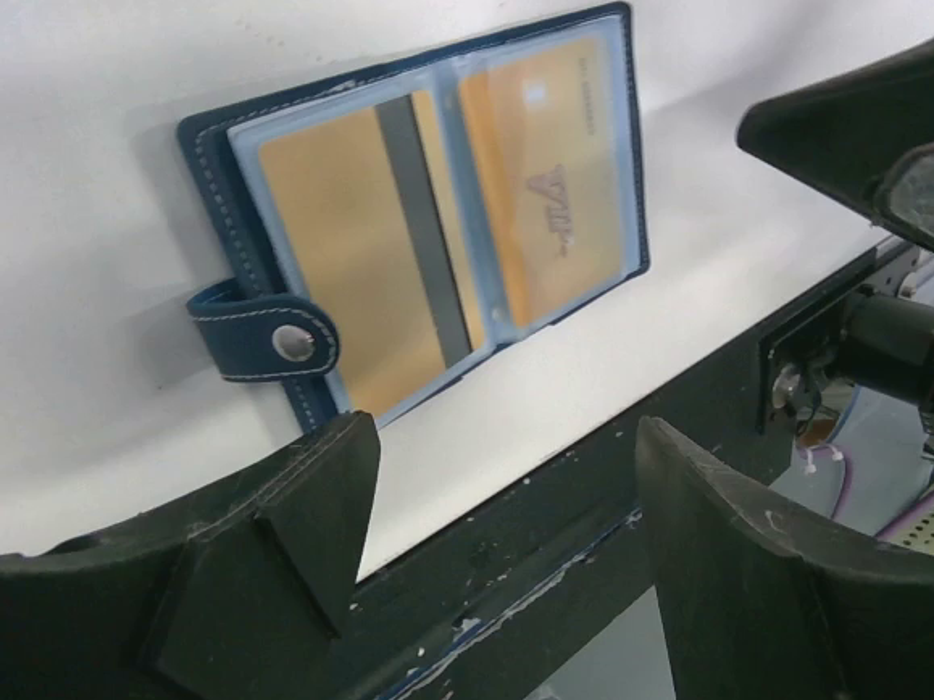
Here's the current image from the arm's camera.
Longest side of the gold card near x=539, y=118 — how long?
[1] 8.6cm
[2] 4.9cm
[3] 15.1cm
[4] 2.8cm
1
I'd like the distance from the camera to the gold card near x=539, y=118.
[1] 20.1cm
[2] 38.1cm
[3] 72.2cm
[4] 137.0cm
1
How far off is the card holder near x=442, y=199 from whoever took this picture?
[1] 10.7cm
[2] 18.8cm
2
